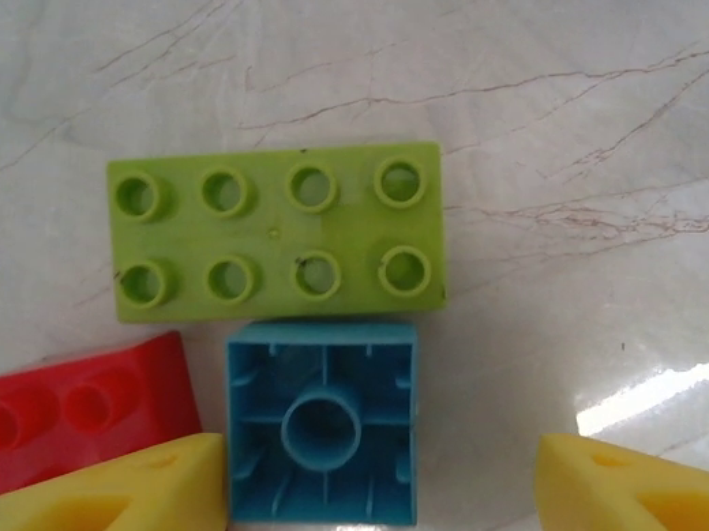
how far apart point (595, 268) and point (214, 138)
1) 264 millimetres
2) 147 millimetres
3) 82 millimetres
3
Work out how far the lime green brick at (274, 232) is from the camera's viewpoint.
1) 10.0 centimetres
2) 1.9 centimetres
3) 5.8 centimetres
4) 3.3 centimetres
1
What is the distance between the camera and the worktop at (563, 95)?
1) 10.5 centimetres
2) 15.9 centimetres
1
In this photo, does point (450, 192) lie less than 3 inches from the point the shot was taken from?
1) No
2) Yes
1
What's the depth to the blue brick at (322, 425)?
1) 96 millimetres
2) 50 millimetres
1
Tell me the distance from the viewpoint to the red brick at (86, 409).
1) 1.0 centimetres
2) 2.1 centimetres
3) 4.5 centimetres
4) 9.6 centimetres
4
